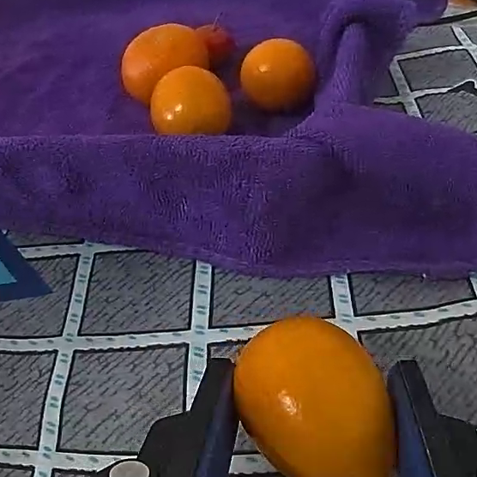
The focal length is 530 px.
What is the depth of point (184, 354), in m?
0.144
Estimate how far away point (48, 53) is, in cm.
27.2
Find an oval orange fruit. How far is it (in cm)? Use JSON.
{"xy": [314, 405], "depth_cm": 9.9}
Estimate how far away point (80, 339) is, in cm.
15.0
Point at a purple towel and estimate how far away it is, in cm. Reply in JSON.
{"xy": [43, 146], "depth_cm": 15.7}
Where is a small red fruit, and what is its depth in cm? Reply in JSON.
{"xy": [214, 37], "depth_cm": 23.4}
